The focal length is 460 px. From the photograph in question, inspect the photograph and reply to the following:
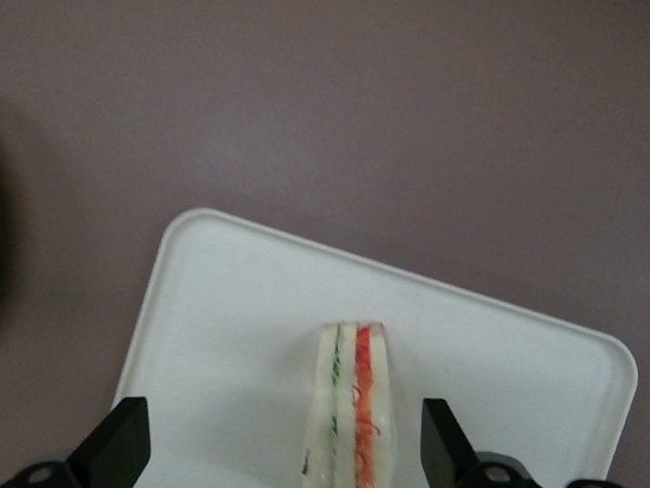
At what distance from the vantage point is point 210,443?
0.364 meters

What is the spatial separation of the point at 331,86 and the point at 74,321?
27.7 centimetres

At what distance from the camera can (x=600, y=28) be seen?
36.3 centimetres

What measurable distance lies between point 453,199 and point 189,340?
236mm

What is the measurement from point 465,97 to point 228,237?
21.5 cm

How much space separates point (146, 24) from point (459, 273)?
31.7cm

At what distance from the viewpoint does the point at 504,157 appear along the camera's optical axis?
36.3 cm

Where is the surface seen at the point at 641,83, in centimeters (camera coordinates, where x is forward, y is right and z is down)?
(36.2, 24.5, -12.5)

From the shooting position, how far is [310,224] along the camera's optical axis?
1.201ft

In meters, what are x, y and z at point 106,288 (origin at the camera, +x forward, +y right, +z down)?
(0.368, -0.175, 0.036)

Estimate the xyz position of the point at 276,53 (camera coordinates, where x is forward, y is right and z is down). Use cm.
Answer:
(36.8, -3.8, -15.0)

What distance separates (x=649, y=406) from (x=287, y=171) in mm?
338

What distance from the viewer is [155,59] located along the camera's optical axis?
0.370 m

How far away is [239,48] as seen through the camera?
0.369 meters

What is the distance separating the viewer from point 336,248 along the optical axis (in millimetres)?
365

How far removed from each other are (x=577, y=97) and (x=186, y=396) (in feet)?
1.269

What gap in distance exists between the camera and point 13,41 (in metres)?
0.372

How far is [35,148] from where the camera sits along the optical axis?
37.0 centimetres
